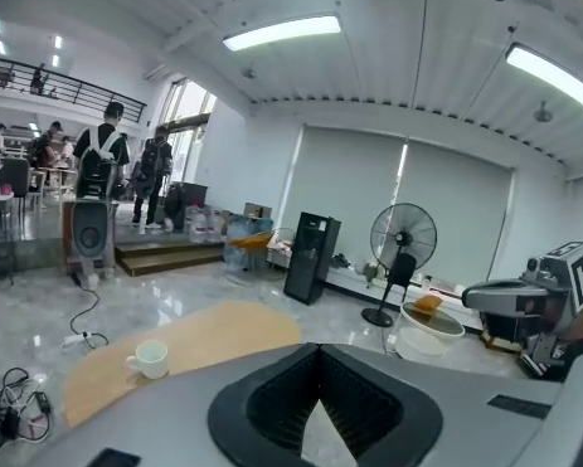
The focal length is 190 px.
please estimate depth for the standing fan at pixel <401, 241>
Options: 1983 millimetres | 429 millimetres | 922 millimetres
1983 millimetres
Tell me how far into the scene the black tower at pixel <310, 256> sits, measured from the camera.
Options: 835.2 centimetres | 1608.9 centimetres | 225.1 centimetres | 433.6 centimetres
225.1 centimetres
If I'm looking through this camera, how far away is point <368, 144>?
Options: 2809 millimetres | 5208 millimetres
2809 millimetres
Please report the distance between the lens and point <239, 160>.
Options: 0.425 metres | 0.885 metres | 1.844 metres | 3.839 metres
3.839 metres
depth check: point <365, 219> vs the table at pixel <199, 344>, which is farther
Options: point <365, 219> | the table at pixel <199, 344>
point <365, 219>
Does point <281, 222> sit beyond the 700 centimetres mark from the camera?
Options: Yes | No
No
